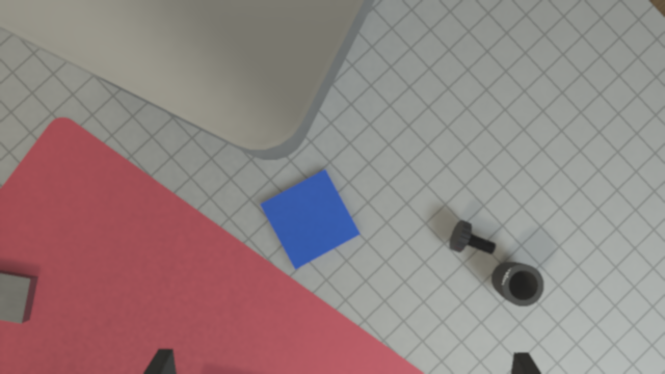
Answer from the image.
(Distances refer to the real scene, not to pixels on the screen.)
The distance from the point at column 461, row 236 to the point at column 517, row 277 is 0.064 m.
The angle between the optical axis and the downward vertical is 2 degrees.
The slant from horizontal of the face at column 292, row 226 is 0 degrees.
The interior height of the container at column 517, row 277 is 0.026 m.
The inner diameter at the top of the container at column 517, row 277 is 0.021 m.
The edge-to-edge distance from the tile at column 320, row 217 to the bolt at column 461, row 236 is 0.068 m.
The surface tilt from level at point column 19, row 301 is 1 degree.
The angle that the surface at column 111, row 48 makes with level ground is 0 degrees.
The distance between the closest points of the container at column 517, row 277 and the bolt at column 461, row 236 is 0.012 m.
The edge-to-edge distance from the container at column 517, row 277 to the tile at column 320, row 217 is 0.106 m.
